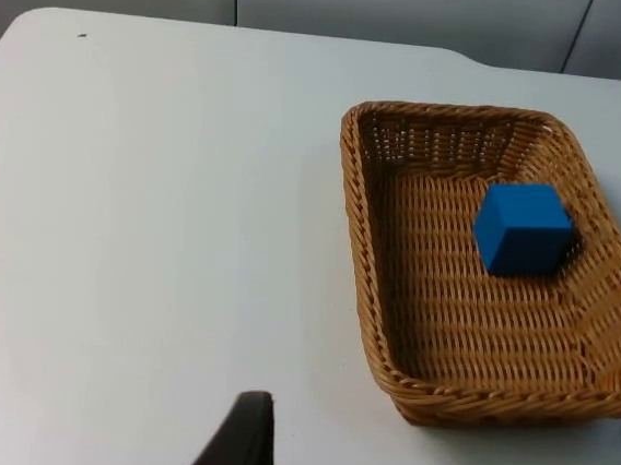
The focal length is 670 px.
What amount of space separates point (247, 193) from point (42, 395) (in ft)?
0.774

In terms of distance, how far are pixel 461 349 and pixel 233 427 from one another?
40.6cm

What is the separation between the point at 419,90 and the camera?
71.8 cm

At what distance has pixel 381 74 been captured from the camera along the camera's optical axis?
731mm

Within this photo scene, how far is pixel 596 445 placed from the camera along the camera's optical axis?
0.446 m

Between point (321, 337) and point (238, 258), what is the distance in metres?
0.097

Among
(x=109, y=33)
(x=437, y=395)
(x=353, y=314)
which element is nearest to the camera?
(x=437, y=395)

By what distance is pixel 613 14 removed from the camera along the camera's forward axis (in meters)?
0.781

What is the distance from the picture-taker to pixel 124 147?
1.997ft

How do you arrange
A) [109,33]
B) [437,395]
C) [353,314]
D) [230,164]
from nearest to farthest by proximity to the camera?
1. [437,395]
2. [353,314]
3. [230,164]
4. [109,33]

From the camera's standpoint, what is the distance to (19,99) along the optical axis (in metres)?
0.642

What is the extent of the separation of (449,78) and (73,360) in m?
0.494

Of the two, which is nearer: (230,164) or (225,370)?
(225,370)

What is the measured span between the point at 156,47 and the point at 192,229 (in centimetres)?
27.6

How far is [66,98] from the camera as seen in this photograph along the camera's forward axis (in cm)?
65.0

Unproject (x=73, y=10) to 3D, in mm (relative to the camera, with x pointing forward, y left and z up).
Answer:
(764, 266, 250)

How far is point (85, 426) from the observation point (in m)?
0.420

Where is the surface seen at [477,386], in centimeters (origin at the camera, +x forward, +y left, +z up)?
(45.6, -11.3, -10.5)

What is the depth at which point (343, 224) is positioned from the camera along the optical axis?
56.7 centimetres

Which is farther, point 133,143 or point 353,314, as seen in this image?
point 133,143

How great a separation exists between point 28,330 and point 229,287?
0.142m

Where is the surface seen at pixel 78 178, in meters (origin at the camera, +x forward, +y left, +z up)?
(0.575, 0.198, 0.046)
